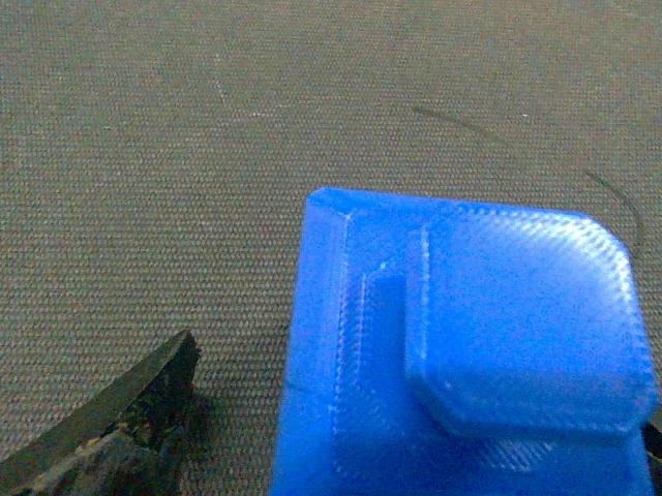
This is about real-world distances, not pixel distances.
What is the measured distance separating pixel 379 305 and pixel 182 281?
7.9cm

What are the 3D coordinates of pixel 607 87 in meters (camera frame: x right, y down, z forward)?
(0.114, -0.073, 0.178)

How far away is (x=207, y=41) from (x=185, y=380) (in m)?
0.144

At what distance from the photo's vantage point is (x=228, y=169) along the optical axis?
142mm

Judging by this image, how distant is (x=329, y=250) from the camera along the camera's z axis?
0.064 metres

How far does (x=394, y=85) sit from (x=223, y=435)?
141mm

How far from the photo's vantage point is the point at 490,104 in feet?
0.546

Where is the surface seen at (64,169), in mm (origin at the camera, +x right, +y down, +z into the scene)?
(-92, -29, 138)

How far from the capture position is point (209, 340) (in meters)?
0.112

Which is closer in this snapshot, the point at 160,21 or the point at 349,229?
the point at 349,229

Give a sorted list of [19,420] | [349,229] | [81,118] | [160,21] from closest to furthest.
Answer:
[349,229]
[19,420]
[81,118]
[160,21]

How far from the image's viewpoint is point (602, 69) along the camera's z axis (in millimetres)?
184

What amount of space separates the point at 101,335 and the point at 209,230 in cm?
4.1

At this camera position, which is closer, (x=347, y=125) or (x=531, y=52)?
(x=347, y=125)

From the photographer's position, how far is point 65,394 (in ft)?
0.339

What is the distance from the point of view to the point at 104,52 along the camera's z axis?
0.166 m

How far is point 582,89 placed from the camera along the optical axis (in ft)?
0.575

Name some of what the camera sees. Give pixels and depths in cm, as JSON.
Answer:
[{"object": "raised knob", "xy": [517, 331], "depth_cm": 5.3}]
